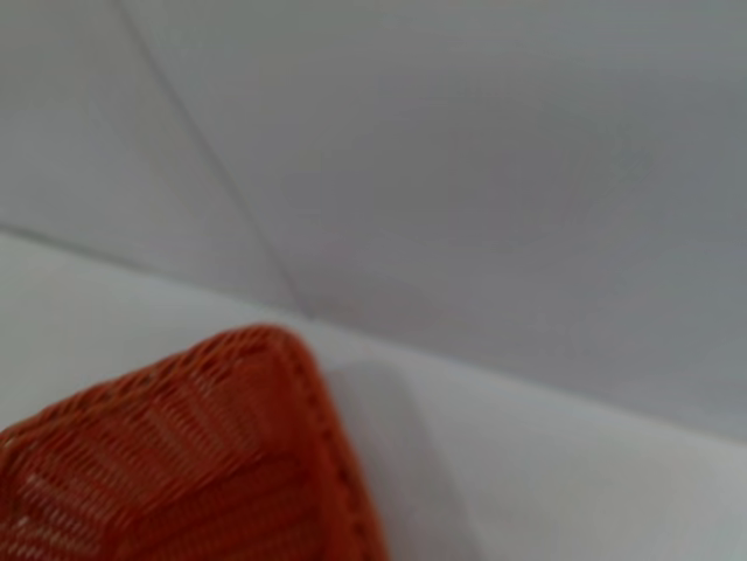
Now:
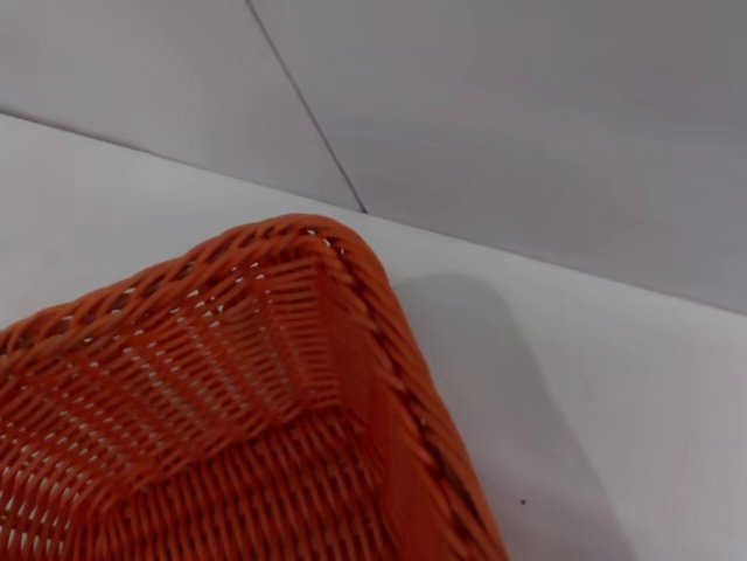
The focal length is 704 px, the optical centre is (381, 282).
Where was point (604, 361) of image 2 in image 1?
[470, 424]
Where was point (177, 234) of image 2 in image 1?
[171, 336]
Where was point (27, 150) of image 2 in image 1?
[49, 270]
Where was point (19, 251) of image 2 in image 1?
[43, 350]
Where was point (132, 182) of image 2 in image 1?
[135, 296]
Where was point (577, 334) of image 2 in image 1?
[454, 406]
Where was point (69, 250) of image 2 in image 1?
[84, 349]
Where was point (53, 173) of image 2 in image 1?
[71, 289]
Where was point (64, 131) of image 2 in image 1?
[81, 255]
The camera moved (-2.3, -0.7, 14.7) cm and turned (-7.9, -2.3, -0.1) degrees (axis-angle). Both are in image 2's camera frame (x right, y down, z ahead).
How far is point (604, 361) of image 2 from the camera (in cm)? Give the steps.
Same point in image 1: (470, 424)
Lens distortion: small
Without the rotation = (470, 424) rotated by (7.9, 2.3, 0.1) degrees = (497, 326)
Shift in x = 497 - 604 = -107 px
Pixels from centre = 497 - 381 = 116 px
Depth = (focal length * move right - pixels from centre * move ahead) / shift = (704 * (-2.3) - 116 * 14.7) / (-107) = (-1619.2 - 1705.2) / (-107) = -3324.4 / (-107) = 31.1 cm
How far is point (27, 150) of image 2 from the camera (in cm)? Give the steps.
Same point in image 1: (49, 270)
Lens distortion: small
Without the rotation = (49, 270) rotated by (7.9, 2.3, 0.1) degrees = (79, 173)
Shift in x = 79 - 27 = 52 px
Pixels from centre = 79 - 381 = -302 px
Depth = (focal length * move right - pixels from centre * move ahead) / shift = (704 * (-2.3) - (-302) * 14.7) / 52 = (-1619.2 - (-4439.4)) / 52 = 2820.2 / 52 = 54.2 cm
